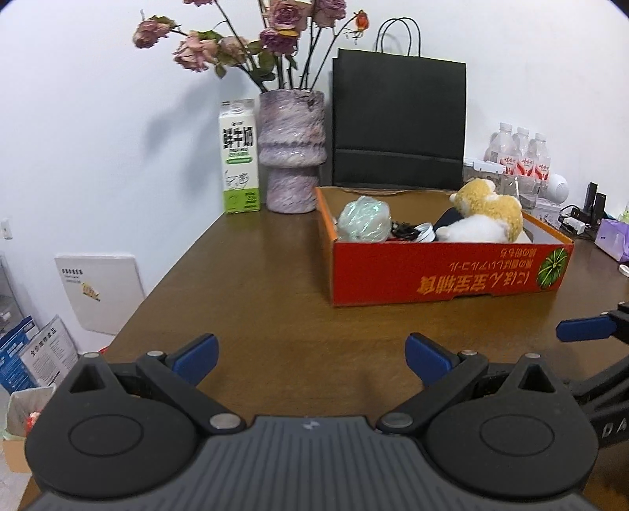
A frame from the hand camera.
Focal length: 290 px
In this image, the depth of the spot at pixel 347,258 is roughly two hundred sixty-five millimetres.
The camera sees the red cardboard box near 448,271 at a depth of two hundred seventy-seven millimetres.
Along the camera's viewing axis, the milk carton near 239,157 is five hundred forty-six millimetres out.
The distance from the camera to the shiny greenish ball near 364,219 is three hundred twenty-five millimetres.
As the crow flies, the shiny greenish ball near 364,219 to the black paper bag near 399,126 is two hundred ninety-one millimetres.
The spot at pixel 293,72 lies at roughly four hundred fifty-seven millimetres from the camera.
